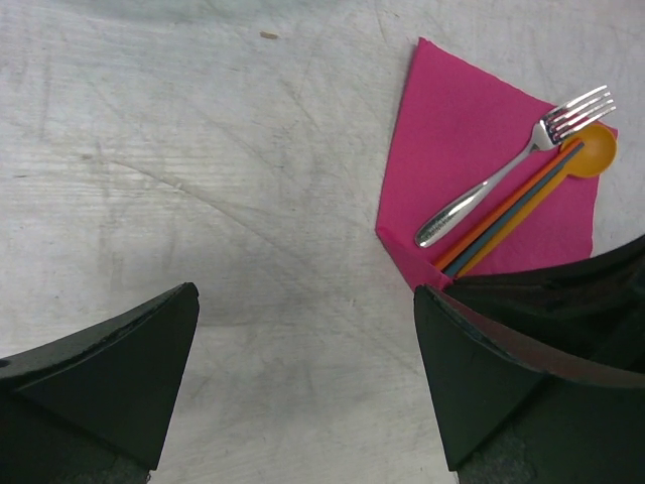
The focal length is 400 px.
d(the surface at (599,239), the surface at (523,358)): 33.1 cm
deeper of the surface at (38,424) and the surface at (599,239): the surface at (599,239)
further back: the surface at (523,358) or the surface at (522,264): the surface at (522,264)
distance from camera to the surface at (570,109): 31.5 cm
the surface at (117,93) z distance from camera: 20.6 cm
the surface at (321,141) distance from viewpoint: 24.7 cm
